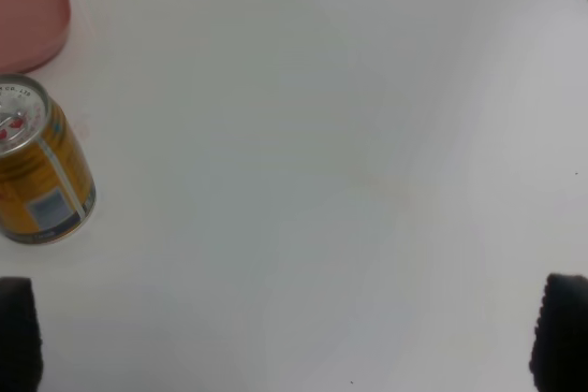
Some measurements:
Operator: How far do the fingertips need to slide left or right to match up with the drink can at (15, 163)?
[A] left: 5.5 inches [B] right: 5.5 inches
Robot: [A]
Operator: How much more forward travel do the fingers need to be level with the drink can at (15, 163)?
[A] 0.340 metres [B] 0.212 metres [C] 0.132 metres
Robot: [B]
